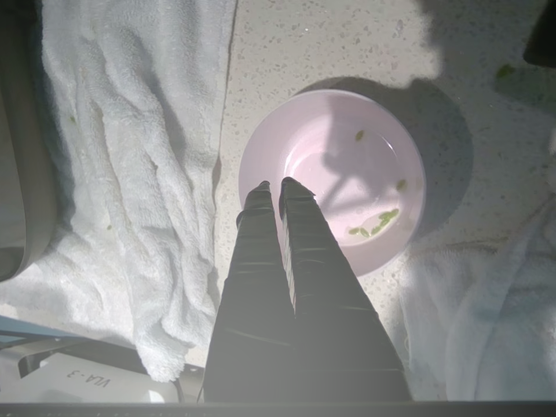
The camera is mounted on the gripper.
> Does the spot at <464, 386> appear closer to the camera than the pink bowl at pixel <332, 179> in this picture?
yes
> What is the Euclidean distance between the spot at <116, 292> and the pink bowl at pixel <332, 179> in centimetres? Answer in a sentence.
A straight line from the spot at <116, 292> to the pink bowl at pixel <332, 179> would be 25.9 cm long.
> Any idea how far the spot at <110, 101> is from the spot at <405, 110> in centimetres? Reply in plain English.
Straight-line distance, the spot at <110, 101> to the spot at <405, 110>: 23.1 cm.
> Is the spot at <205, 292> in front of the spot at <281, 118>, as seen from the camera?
no
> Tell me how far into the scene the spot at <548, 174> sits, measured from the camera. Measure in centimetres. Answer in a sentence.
The estimated depth of the spot at <548, 174> from the camera is 22.3 cm.
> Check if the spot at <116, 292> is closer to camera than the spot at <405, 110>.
no
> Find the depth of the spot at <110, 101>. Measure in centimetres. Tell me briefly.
The depth of the spot at <110, 101> is 30.3 cm.
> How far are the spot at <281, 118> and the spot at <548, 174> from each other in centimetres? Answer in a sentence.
A straight line from the spot at <281, 118> to the spot at <548, 174> would be 16.0 cm long.
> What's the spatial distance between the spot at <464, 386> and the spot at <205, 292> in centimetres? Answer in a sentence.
The direct distance between the spot at <464, 386> and the spot at <205, 292> works out to 20.6 cm.
